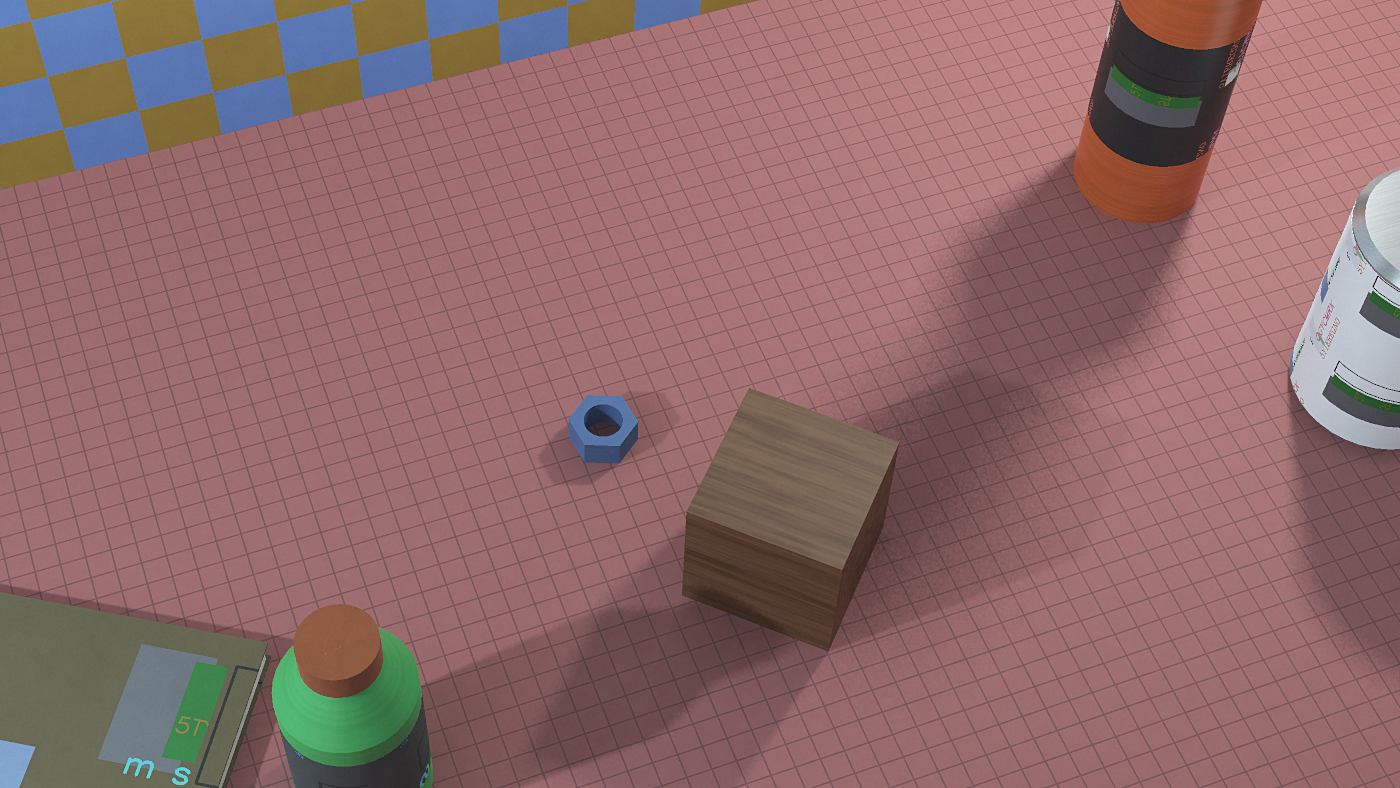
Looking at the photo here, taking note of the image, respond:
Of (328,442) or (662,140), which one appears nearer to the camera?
(328,442)

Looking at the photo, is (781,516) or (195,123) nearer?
(781,516)

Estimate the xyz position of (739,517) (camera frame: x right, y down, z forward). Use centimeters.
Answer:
(1.5, 4.8, 85.6)

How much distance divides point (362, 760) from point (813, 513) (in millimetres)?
196

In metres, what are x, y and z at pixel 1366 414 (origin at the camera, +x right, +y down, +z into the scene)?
(0.282, 0.009, 0.942)

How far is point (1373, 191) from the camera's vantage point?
0.903m

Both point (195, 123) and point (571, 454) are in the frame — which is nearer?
point (571, 454)

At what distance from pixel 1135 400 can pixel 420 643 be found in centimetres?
32.8

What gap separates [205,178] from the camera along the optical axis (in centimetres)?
102.9

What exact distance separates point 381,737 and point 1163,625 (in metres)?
0.328

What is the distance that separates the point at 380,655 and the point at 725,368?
0.845ft

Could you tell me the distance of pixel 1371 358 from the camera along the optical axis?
916 millimetres

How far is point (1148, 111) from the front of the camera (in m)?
0.974

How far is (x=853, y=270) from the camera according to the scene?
1.011 meters

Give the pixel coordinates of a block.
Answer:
[787, 518]

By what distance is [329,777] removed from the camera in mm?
799

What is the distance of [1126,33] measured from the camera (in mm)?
954

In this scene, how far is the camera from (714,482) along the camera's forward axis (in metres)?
0.865
